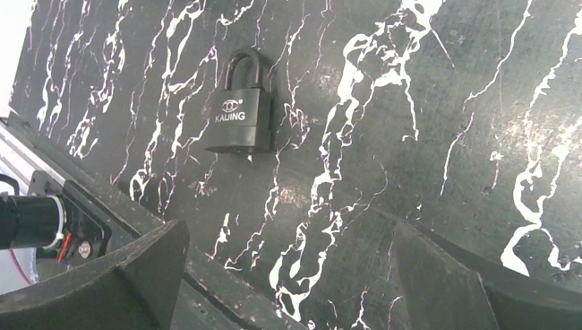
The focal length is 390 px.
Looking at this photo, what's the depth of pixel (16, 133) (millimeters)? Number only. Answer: 608
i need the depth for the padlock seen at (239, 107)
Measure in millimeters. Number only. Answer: 309
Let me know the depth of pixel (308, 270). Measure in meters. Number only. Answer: 0.289
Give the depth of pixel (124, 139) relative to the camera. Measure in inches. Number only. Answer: 17.2
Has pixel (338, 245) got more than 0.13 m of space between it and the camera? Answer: Yep.
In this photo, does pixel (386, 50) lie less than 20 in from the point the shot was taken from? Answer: Yep.
